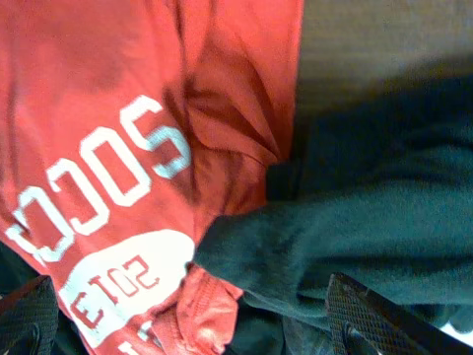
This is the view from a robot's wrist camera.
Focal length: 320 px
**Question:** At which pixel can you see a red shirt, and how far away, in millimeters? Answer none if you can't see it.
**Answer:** 104,128, 197 millimetres

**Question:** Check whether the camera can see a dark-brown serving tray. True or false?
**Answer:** False

